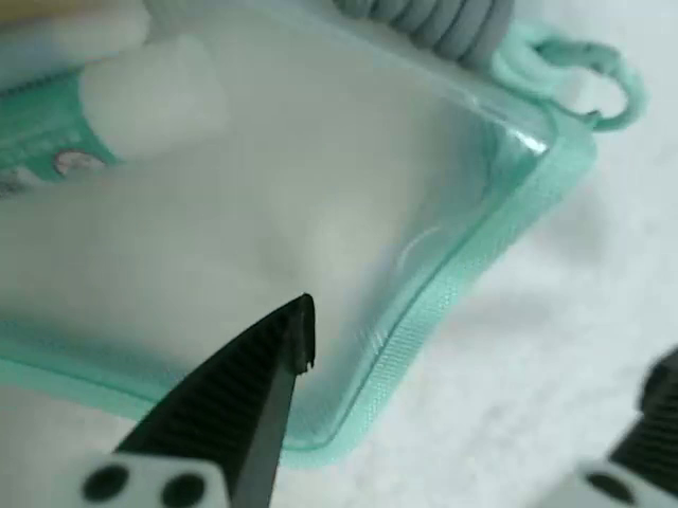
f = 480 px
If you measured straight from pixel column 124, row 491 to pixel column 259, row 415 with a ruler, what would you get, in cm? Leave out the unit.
2.8

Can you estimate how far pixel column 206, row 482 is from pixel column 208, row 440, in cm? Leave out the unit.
1.2

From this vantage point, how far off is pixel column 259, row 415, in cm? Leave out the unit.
9.3

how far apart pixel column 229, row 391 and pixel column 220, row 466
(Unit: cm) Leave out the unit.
2.0

